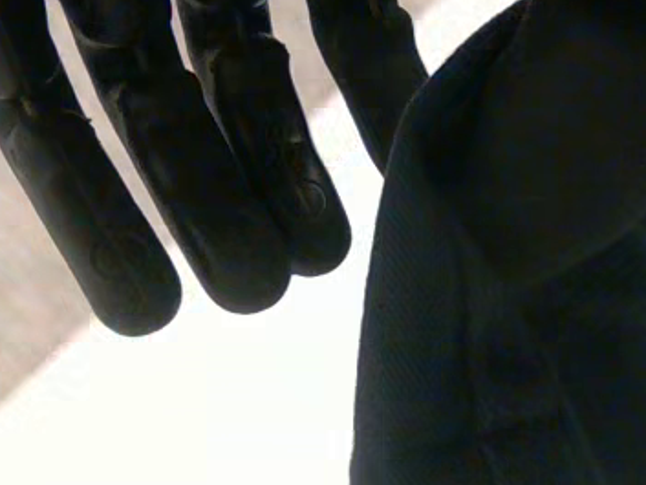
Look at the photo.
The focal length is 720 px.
The spot at pixel (163, 388) has a depth from the camera of fifty-seven centimetres.
From the viewpoint of this photo, the spot at pixel (187, 357) is fifty-eight centimetres away.
The spot at pixel (280, 370) lies at roughly fifty centimetres from the camera.
The spot at pixel (262, 484) is at a depth of forty-three centimetres.
The spot at pixel (163, 388) and the spot at pixel (178, 474) are ten centimetres apart.
Of the spot at pixel (178, 474) and the spot at pixel (202, 352), the one sitting further away is the spot at pixel (202, 352).
